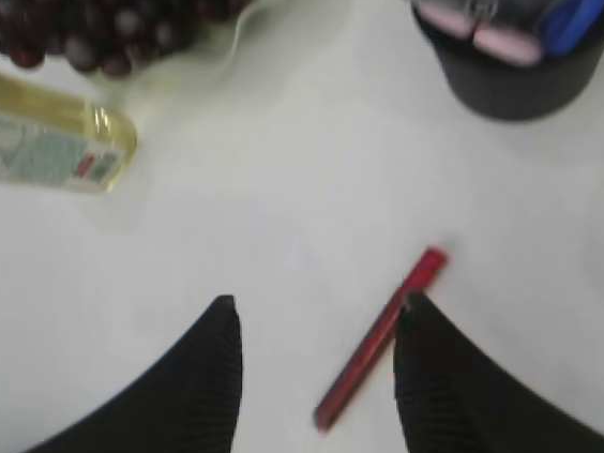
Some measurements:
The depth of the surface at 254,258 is 344 mm.
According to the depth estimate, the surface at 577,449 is 64 mm from the camera.
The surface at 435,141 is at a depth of 303 mm.
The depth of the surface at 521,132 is 286 mm.
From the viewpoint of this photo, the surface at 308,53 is 338 mm away.
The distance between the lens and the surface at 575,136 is 275 mm.
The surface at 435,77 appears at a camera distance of 305 mm.
